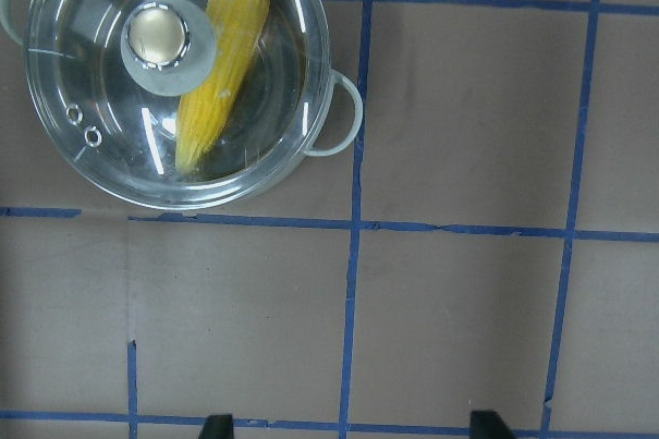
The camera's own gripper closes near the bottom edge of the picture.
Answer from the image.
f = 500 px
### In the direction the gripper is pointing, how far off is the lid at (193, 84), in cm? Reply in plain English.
The approach depth from the fingertips to the lid at (193, 84) is about 22.2 cm.

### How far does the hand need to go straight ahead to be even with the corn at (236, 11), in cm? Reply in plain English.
The remaining forward travel before the fingers are even with the corn at (236, 11) is 29.3 cm.

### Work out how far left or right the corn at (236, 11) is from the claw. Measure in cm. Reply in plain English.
Measured sideways from the fingers, the position of the corn at (236, 11) is 7.8 cm left.

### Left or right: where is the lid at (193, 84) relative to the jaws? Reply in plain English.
The lateral correction needed for the lid at (193, 84) is to the left.

